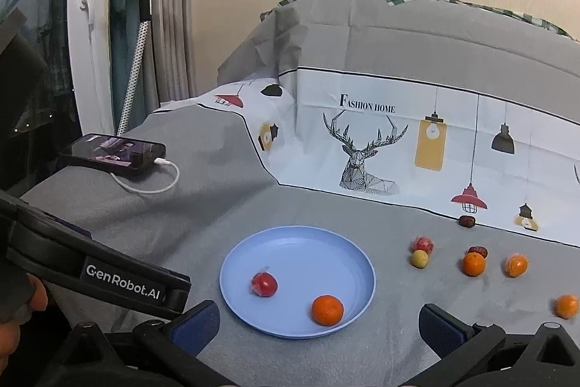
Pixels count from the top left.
Operator: Suppose I mirror this picture across its vertical axis. Would the phone then appear on the right or left?
Robot: right
Operator: Which edge should a side-to-side scan start from, right or left, if the phone is meant to come ahead of the orange at (327, 309)?
Robot: left
